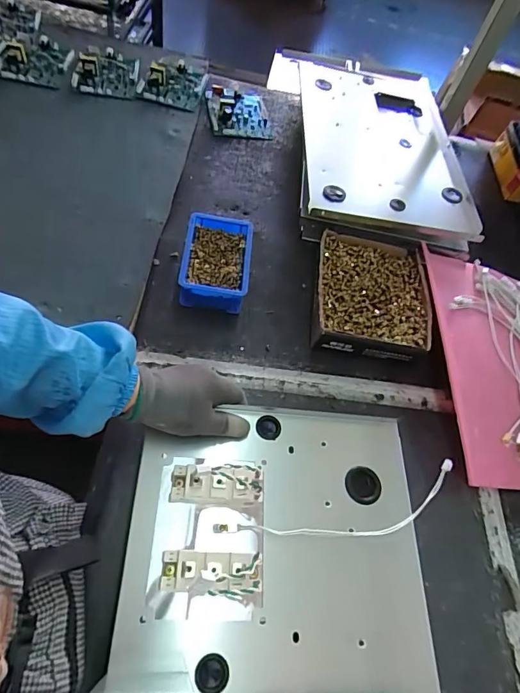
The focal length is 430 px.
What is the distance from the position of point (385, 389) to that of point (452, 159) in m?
0.55

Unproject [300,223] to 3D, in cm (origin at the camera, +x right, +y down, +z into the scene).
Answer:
(7.1, -21.3, 74.1)

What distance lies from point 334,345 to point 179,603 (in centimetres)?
38.2

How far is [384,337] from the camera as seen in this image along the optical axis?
63.5 cm

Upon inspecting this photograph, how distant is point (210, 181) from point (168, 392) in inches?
19.81

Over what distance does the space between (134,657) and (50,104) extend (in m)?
0.95

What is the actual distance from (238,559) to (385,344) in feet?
1.19

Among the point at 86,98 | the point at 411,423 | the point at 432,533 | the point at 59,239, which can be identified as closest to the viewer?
the point at 432,533

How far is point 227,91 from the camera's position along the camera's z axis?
0.92 metres

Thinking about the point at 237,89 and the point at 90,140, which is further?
the point at 237,89

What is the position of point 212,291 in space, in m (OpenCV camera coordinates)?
(-0.068, -0.080, 0.614)

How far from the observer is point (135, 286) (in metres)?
0.65

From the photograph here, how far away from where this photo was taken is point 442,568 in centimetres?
52.4

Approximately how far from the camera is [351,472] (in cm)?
49.9

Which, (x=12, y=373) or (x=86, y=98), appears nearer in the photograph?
(x=12, y=373)

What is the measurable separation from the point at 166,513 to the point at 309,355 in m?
0.31

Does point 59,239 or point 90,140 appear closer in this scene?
point 59,239

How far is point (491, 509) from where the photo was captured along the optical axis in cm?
57.2

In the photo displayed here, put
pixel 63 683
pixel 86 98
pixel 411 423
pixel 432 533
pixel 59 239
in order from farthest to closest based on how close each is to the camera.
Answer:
pixel 86 98, pixel 59 239, pixel 411 423, pixel 432 533, pixel 63 683

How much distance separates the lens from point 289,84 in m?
1.45

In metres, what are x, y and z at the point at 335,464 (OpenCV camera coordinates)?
(0.088, 0.139, 0.502)

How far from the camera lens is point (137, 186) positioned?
74.7 centimetres

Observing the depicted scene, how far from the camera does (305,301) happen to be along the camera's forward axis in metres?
0.69
